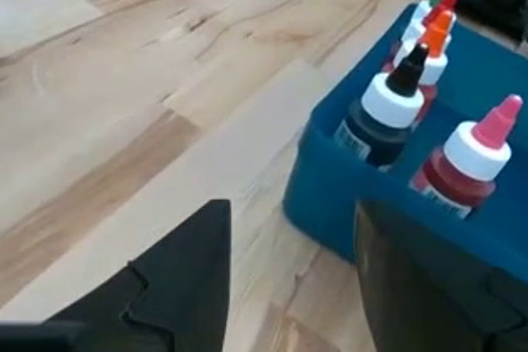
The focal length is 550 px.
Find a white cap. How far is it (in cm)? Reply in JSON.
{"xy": [391, 108], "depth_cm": 26.3}
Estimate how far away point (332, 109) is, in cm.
30.5
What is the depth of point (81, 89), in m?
0.348
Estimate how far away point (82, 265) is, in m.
0.252
